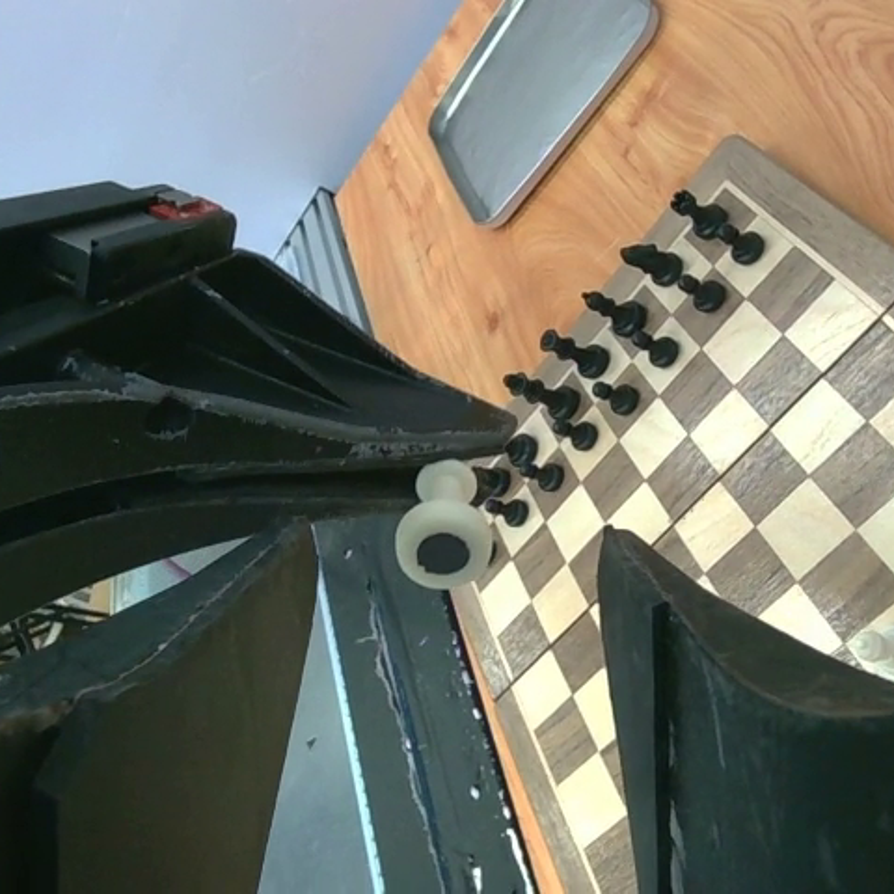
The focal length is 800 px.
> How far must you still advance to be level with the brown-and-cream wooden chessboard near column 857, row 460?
Moving straight along its axis, the tool tip reaches the level of the brown-and-cream wooden chessboard near column 857, row 460 after 0.111 m.
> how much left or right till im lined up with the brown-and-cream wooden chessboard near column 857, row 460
The lateral move that lines the hand up with the brown-and-cream wooden chessboard near column 857, row 460 is 0.150 m to the right.
